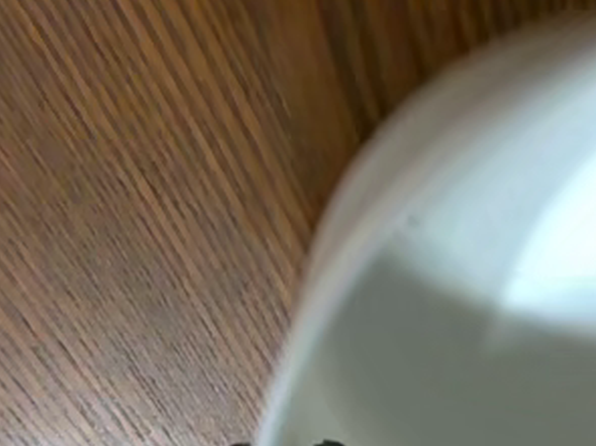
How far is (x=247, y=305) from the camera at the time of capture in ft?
0.378

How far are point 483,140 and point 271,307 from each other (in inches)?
1.79

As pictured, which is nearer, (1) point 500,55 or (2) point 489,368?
(1) point 500,55

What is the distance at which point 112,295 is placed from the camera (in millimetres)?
112

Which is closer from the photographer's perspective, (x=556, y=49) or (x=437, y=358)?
(x=556, y=49)

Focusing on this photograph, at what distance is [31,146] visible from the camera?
10.0 centimetres

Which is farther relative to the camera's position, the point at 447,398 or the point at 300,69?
the point at 447,398

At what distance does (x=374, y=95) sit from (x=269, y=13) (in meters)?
0.020

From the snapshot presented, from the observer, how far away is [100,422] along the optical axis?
0.123m

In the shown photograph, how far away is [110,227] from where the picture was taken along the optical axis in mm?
107

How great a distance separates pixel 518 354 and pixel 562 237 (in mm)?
25

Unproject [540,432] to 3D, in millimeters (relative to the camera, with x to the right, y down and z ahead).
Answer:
(49, 43, 131)

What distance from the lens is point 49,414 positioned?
0.397 feet

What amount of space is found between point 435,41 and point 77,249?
6.6cm

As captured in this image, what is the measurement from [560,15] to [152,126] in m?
0.064

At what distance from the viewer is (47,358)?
11.6 cm

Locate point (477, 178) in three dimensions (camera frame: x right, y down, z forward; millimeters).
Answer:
(29, -7, 106)

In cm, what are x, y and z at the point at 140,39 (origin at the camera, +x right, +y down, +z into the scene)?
(-2.3, -2.6, 9.5)

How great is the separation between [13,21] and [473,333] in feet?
0.301

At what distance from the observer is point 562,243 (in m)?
0.114

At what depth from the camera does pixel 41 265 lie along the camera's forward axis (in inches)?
4.27
